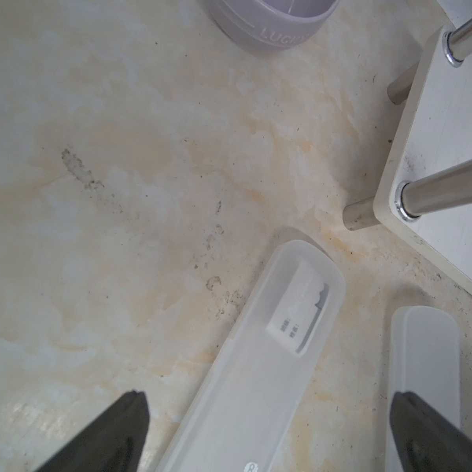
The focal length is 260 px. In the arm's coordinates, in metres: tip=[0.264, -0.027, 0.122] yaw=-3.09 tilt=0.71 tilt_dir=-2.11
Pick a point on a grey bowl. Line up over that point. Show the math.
Grey bowl: pixel (266, 25)
Where the gripper would land: (196, 338)
Error right in the picture ≈ 0.029 m
Error up in the picture ≈ 0.197 m
Picture right, in the arm's axes = (cos(yaw), sin(yaw)) = (cos(-3.09), sin(-3.09)) = (-0.999, -0.052)
Picture up, in the arm's axes = (-sin(yaw), cos(yaw)) = (0.052, -0.999)
Move = error right · picture right + error up · picture up = 0.029 · (-0.999, -0.052) + 0.197 · (0.052, -0.999) = (-0.019, -0.198) m
Target = tip + move = (0.264, -0.027) + (-0.019, -0.198) = (0.245, -0.225) m
Distance to move = √((-0.019)² + (-0.198)²) = 0.199 m
Lined up before moving (within 0.02 m)? 0.199 ≥ 0.02, so no
